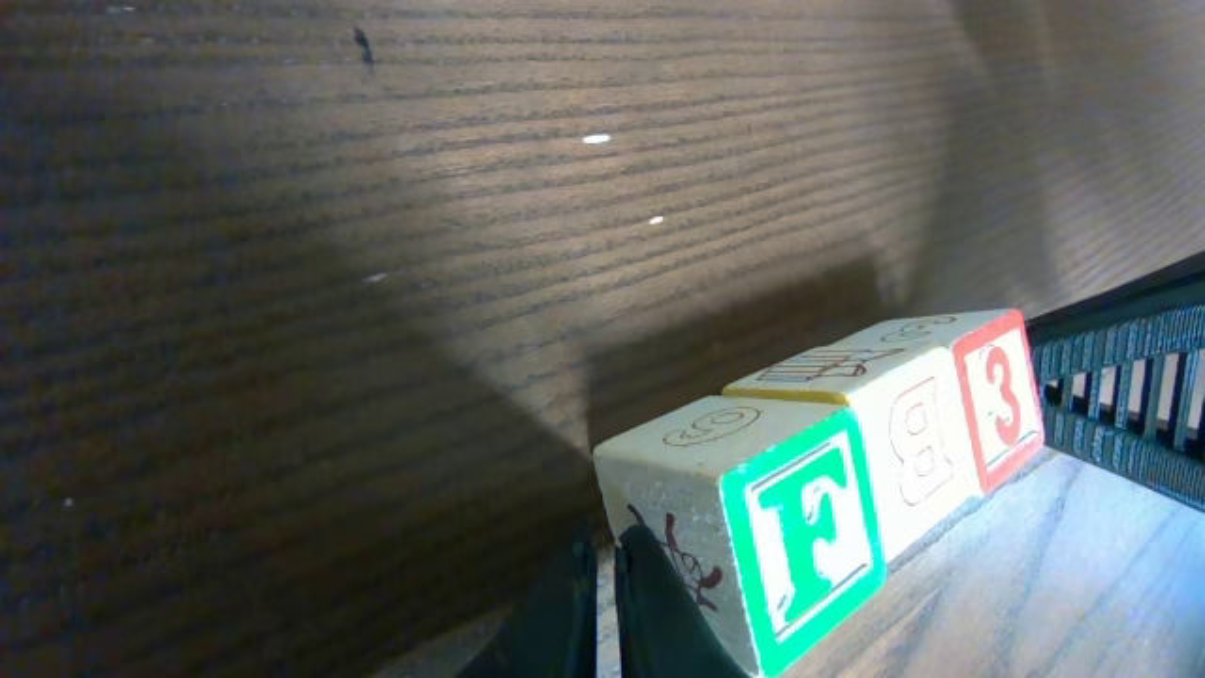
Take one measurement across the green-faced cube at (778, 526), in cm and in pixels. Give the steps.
Physical span ≈ 4.0 cm
Opposite edges: (680, 410), (851, 611)
Span in pixels = sqrt((851 - 680)^2 + (611 - 410)^2) = 264 px
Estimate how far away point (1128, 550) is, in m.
0.241
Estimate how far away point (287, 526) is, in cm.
7.7
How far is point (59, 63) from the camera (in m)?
0.066
